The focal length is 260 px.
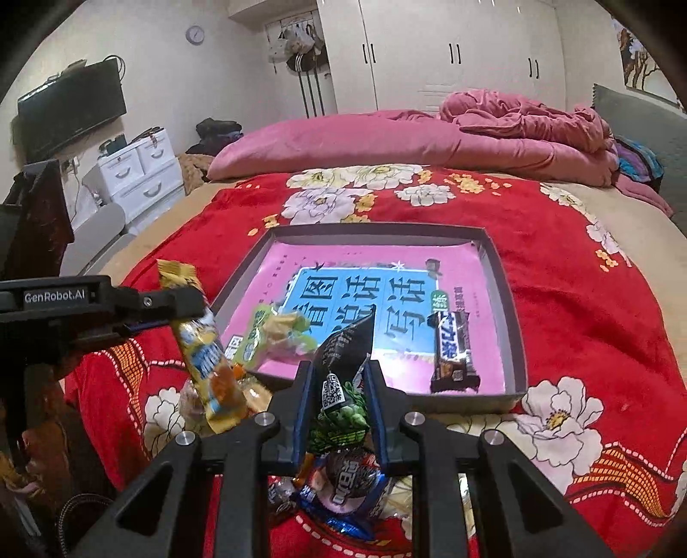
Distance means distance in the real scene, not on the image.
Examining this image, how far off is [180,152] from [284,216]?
2.004 meters

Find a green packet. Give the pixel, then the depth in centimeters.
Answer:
(278, 338), 23.4 centimeters

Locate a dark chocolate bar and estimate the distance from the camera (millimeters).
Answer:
[452, 352], 197 millimeters

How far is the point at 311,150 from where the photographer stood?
2.019 ft

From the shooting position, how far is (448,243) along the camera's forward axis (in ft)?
1.043

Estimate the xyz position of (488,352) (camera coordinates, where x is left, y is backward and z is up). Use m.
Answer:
(-0.134, -0.209, -0.047)

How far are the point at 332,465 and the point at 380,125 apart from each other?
2.543ft

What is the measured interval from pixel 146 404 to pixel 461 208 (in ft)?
1.595

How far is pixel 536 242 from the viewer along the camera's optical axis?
288mm

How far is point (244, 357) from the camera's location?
0.232 meters

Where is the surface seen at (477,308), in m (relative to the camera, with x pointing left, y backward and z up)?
(-0.140, -0.245, -0.009)

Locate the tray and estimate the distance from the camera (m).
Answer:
(511, 317), 0.207 m

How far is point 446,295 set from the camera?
0.267m

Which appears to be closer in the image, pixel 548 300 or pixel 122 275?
pixel 548 300

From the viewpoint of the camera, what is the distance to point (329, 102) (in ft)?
8.334

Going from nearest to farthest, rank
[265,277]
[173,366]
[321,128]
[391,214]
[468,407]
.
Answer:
[468,407] < [173,366] < [265,277] < [391,214] < [321,128]

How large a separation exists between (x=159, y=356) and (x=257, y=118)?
311.5cm

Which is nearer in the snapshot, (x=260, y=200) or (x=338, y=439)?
(x=338, y=439)

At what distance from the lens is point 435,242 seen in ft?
1.064

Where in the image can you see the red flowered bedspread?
[580, 300]

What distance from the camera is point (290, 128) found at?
67.6 centimetres
